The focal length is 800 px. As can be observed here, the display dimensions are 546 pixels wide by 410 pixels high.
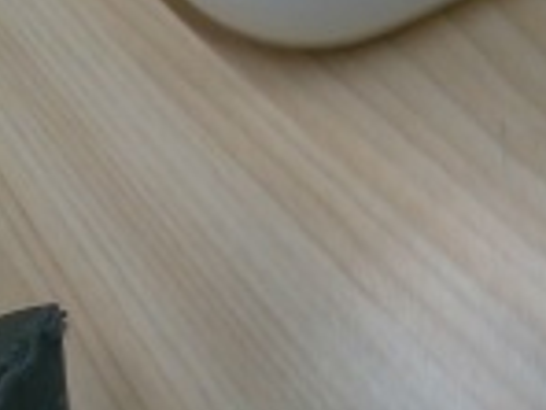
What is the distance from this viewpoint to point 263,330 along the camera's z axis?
0.135 m

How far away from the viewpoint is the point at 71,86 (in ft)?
0.515

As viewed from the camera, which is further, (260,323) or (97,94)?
(97,94)

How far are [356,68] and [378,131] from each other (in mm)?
16

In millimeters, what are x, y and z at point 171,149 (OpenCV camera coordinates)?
(-19, -10, 153)

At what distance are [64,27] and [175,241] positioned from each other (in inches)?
2.10

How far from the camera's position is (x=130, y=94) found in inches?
6.23

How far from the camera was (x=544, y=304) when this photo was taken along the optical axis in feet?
0.475

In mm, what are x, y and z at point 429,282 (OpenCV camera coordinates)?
(28, 14, 144)

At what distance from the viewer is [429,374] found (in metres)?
0.135

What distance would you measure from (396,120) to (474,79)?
22 mm

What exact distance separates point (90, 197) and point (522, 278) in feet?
0.262

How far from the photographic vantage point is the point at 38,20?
165 mm

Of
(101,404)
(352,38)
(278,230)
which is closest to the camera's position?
(101,404)

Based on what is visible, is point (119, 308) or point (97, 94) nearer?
point (119, 308)

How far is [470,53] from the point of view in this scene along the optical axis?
175mm

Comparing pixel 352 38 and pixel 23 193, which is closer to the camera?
pixel 23 193

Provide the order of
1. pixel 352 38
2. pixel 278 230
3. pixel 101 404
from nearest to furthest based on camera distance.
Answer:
pixel 101 404, pixel 278 230, pixel 352 38

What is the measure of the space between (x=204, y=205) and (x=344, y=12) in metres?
0.051

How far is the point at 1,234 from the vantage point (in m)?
0.139

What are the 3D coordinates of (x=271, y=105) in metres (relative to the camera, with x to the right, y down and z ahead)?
(0.000, -0.019, 0.161)

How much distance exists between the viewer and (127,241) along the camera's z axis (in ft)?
0.463
